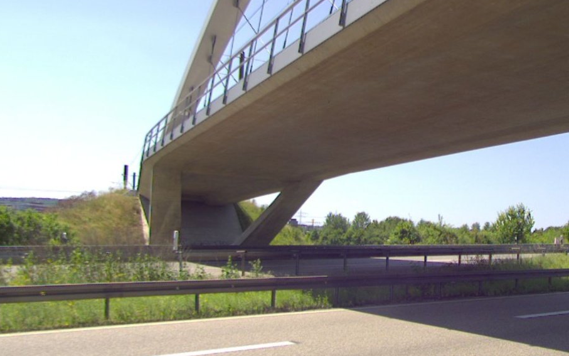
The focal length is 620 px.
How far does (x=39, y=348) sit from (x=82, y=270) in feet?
23.0

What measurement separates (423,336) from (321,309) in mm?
5058

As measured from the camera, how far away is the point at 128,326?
12.2 metres

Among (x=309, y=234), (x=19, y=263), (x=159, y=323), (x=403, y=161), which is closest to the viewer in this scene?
(x=159, y=323)

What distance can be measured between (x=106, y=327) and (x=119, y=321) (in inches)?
30.2

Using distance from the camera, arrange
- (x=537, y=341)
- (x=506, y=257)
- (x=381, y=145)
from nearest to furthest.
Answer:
(x=537, y=341)
(x=506, y=257)
(x=381, y=145)

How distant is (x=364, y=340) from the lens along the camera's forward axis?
9701mm

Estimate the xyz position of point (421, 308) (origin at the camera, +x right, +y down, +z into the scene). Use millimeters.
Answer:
(3318, 3053, 14712)

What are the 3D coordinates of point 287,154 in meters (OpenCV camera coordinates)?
(0.22, -1.11, 32.28)

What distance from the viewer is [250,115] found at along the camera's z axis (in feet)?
73.1

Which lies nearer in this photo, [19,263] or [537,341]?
[537,341]

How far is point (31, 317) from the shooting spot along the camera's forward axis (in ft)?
41.5

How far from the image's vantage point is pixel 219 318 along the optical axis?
44.1ft

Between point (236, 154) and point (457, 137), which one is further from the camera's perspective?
point (236, 154)

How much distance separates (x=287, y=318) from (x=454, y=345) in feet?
16.0

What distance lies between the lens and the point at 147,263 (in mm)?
17147

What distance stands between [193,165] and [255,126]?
14149 millimetres

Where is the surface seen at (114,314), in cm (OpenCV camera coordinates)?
(-356, 279, 1370)

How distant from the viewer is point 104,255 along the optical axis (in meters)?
17.0

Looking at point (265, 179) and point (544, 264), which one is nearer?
point (544, 264)

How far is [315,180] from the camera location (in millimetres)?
41521

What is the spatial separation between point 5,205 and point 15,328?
68.5 feet

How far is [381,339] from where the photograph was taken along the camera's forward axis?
9.76 meters
